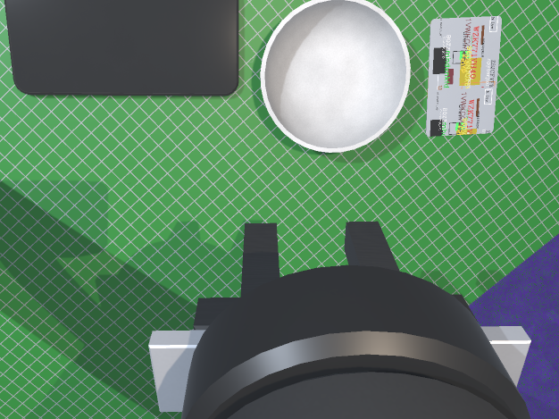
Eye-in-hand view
(1) How far is the card beyond where the jaws currently end, along the gripper axis? (in centimeters)
Solution: 21 centimetres
(2) Approach-axis distance from fingertips to the bowl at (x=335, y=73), please. (in centimeters)
Solution: 20 centimetres
(3) To aim at the bowl, where should the TCP go, across and up or down? (in centimeters)
Solution: right: 4 centimetres / up: 1 centimetre
(4) State the distance between the gripper fingertips and the phone. (in centimeters)
Solution: 23 centimetres
(5) How much approach distance remains between the fingertips and the spot at (x=83, y=80)? (in centimeters)
Solution: 18 centimetres
(6) remaining TCP advance to the spot at (x=222, y=12)? (in centimeters)
Solution: 20 centimetres
